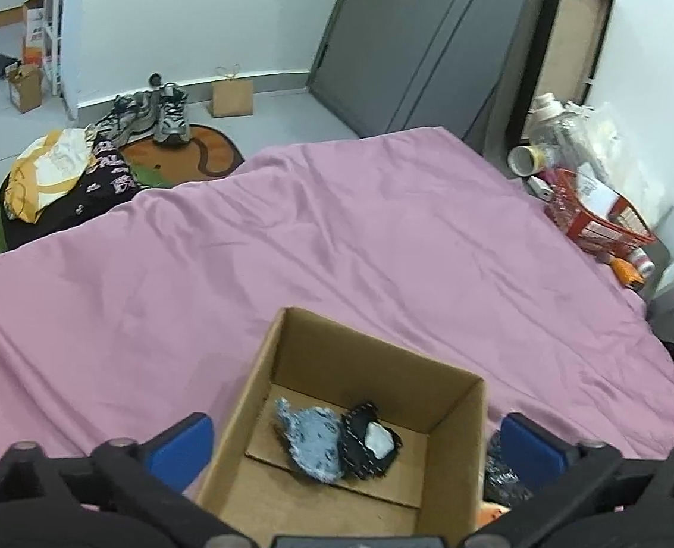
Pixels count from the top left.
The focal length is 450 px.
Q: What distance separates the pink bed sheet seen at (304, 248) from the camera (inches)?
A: 17.6 inches
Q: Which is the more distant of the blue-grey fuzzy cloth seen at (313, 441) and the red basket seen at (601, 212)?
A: the red basket
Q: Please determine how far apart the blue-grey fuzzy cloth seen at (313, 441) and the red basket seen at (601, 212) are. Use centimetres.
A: 62.9 centimetres
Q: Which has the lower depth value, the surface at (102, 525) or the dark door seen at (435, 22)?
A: the surface at (102, 525)
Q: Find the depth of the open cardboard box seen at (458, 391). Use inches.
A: 11.9 inches
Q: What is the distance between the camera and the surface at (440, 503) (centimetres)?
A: 26.6 centimetres
